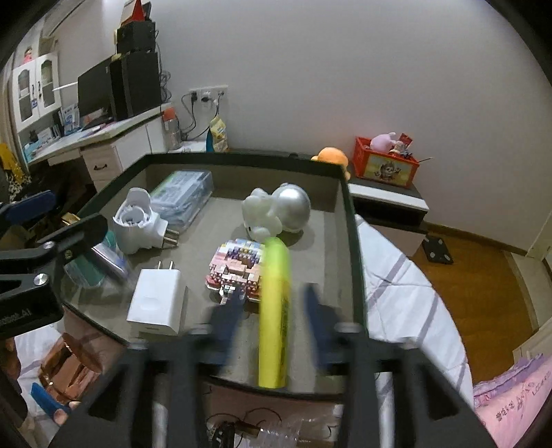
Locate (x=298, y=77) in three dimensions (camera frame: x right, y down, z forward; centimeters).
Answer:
(13.4, -80.4, 84.9)

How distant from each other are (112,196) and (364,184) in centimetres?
97.0

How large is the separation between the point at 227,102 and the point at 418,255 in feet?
4.816

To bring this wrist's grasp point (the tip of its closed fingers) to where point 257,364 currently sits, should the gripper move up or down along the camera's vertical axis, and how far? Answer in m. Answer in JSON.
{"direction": "down", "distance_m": 0.052}

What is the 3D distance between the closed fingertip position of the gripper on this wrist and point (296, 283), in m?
0.052

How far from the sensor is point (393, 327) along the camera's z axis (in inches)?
5.67

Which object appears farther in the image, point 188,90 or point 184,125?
point 184,125

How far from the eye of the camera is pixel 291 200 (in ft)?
0.626

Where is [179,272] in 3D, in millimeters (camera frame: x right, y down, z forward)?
(-73, 29, 156)

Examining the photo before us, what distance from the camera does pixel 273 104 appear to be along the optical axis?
0.974 metres

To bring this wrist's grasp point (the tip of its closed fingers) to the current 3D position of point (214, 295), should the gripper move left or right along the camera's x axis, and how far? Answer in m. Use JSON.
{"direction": "left", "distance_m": 0.048}

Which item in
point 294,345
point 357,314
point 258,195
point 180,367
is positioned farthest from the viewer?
point 258,195

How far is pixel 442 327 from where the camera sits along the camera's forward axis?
13.8cm

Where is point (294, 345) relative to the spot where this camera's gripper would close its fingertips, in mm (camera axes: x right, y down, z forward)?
(15, 41, 8)

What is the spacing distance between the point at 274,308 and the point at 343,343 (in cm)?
5.4

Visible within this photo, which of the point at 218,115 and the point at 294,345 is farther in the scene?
the point at 218,115

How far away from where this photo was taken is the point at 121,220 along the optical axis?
15.9 cm

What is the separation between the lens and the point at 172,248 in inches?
7.90

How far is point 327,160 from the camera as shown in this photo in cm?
87.1

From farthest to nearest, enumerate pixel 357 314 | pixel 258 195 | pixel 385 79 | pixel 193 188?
1. pixel 385 79
2. pixel 193 188
3. pixel 258 195
4. pixel 357 314

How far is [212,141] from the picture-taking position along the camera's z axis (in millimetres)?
984

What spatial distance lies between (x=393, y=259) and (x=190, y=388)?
0.214 meters

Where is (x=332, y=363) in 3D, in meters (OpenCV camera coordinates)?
(0.021, 0.044, 0.062)

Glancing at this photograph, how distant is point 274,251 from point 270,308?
43 mm

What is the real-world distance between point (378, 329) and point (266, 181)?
7.93 inches

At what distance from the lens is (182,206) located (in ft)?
0.692
